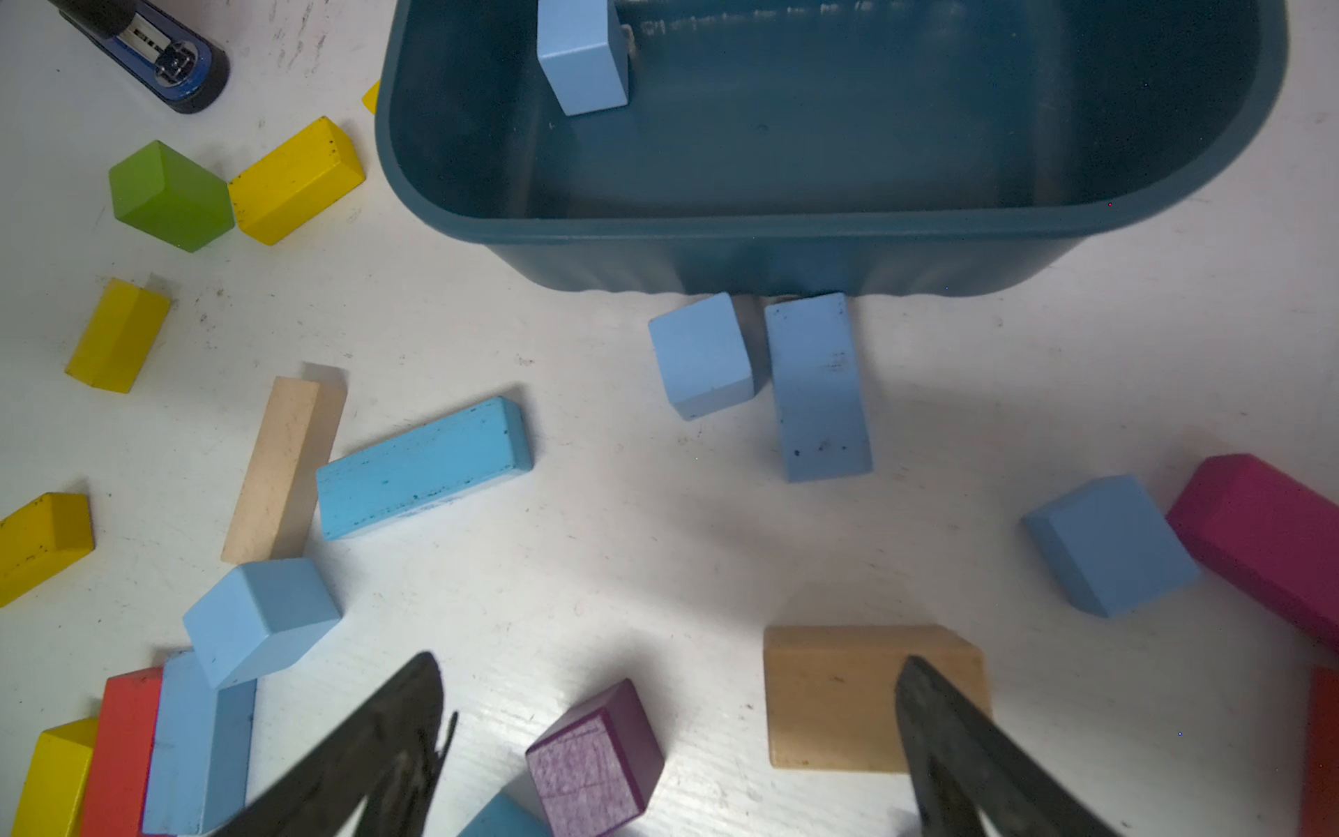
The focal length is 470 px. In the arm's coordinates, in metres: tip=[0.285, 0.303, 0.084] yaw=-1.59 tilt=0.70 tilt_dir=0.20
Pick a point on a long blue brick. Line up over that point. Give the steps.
Long blue brick: at (471, 448)
Going straight down, the gripper lands at: (713, 616)
Gap right in the picture ≈ -0.091 m
Gap up in the picture ≈ 0.056 m
Picture right, in the arm's axes = (cos(yaw), sin(yaw)) = (cos(-1.59), sin(-1.59)) = (-0.019, -1.000)
Picture up, in the arm's axes = (-sin(yaw), cos(yaw)) = (1.000, -0.019)
Move = gap right · picture right + gap up · picture up = -0.091 · (-0.019, -1.000) + 0.056 · (1.000, -0.019) = (0.058, 0.090) m
Target = tip + move = (0.285, 0.303) + (0.058, 0.090) = (0.343, 0.393) m
Distance to move = √(0.058² + 0.090²) = 0.107 m
Lined up to begin with (within 0.02 m)? 0.107 ≥ 0.02, so no
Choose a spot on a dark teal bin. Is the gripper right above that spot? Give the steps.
Dark teal bin: at (867, 146)
Going straight down, the gripper lands at: (713, 616)
Gap right in the picture ≈ 0.065 m
Gap up in the picture ≈ 0.169 m
Picture right, in the arm's axes = (cos(yaw), sin(yaw)) = (cos(-1.59), sin(-1.59)) = (-0.019, -1.000)
Picture up, in the arm's axes = (-sin(yaw), cos(yaw)) = (1.000, -0.019)
Move = gap right · picture right + gap up · picture up = 0.065 · (-0.019, -1.000) + 0.169 · (1.000, -0.019) = (0.168, -0.068) m
Target = tip + move = (0.285, 0.303) + (0.168, -0.068) = (0.453, 0.235) m
Distance to move = √(0.168² + (-0.068)²) = 0.181 m
Lined up (within 0.02 m)? 0.181 ≥ 0.02, so no
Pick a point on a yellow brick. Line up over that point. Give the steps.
Yellow brick: at (309, 172)
Going straight down, the gripper lands at: (713, 616)
Gap right in the picture ≈ -0.189 m
Gap up in the picture ≈ 0.182 m
Picture right, in the arm's axes = (cos(yaw), sin(yaw)) = (cos(-1.59), sin(-1.59)) = (-0.019, -1.000)
Picture up, in the arm's axes = (-sin(yaw), cos(yaw)) = (1.000, -0.019)
Move = gap right · picture right + gap up · picture up = -0.189 · (-0.019, -1.000) + 0.182 · (1.000, -0.019) = (0.186, 0.186) m
Target = tip + move = (0.285, 0.303) + (0.186, 0.186) = (0.471, 0.489) m
Distance to move = √(0.186² + 0.186²) = 0.263 m
Lined up to begin with (within 0.02 m)? 0.263 ≥ 0.02, so no
